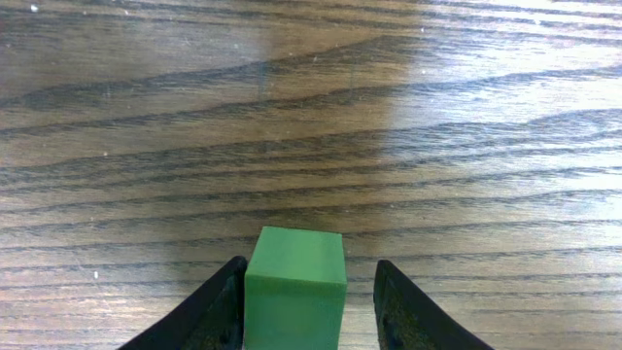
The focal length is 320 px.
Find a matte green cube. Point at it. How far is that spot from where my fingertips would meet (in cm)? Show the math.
Where the fingertips would meet: at (312, 272), depth ~ 9.8 cm
Matte green cube: at (294, 280), depth ~ 8.0 cm
Ahead = object depth - fingertip depth = 8.0 - 9.8 = -1.8 cm
Right of the fingertips ~ -0.5 cm
Down from the fingertips ~ -0.3 cm
Total distance = sqrt(ahead**2 + right**2 + down**2) = sqrt((-1.8)**2 + (-0.5)**2 + (-0.3)**2) = 1.9 cm
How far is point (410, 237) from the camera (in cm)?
10.3
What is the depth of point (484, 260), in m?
0.10
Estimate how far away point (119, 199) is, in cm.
10.2
